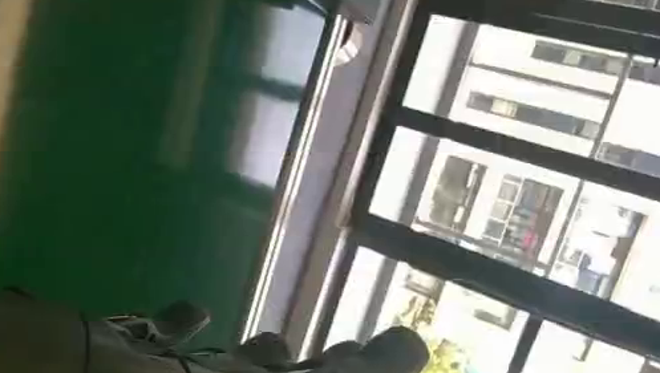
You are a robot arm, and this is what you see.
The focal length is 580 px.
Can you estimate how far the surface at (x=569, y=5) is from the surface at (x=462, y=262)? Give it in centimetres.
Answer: 113.9 centimetres.
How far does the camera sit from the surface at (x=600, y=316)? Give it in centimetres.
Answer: 222.2 centimetres.
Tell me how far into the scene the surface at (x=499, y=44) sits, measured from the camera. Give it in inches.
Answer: 102.9 inches.
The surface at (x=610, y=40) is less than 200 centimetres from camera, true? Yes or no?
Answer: No.
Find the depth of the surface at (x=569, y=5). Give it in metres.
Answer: 2.466 metres.
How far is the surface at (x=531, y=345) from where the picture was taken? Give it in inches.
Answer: 90.4 inches.
